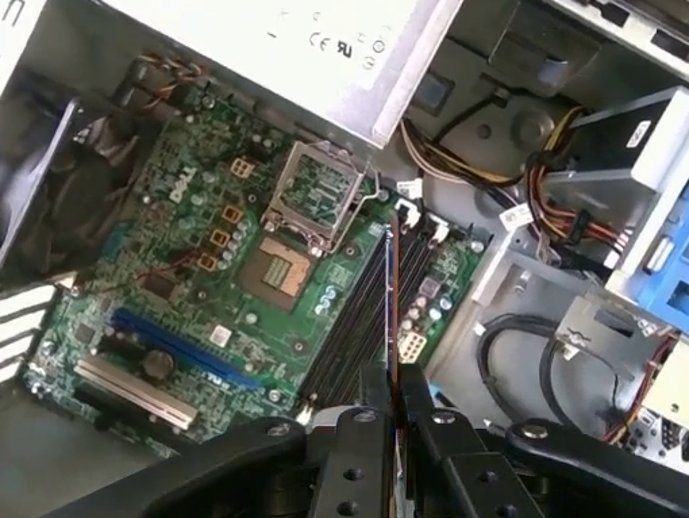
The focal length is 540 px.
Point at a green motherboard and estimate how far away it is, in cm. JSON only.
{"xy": [193, 263], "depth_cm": 36.3}
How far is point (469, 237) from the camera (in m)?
0.359
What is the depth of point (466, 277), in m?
0.361
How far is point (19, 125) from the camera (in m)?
0.218
